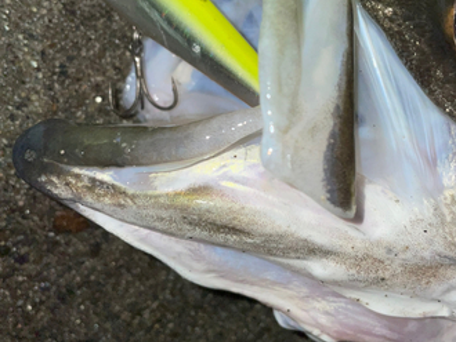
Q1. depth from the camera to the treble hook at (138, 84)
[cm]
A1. 28.7 cm

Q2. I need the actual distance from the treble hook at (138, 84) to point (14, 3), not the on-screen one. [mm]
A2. 55 mm

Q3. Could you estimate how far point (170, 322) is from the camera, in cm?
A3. 32.1 cm

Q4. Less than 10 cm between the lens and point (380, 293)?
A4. No

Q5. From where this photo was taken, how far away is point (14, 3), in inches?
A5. 12.1 in

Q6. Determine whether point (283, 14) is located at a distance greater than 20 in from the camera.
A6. No

